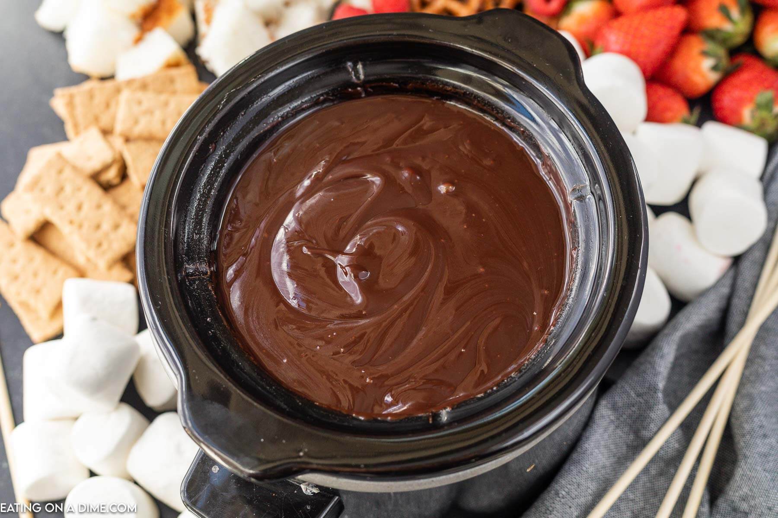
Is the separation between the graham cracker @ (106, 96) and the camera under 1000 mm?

Yep.

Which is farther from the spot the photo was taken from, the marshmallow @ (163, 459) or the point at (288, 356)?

The marshmallow @ (163, 459).

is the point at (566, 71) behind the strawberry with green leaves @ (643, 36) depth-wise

Nope.

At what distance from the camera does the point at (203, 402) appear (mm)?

Roughly 328 mm.

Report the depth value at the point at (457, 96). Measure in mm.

Roughly 388 mm.

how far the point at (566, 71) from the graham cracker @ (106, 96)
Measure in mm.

Roughly 254 mm.

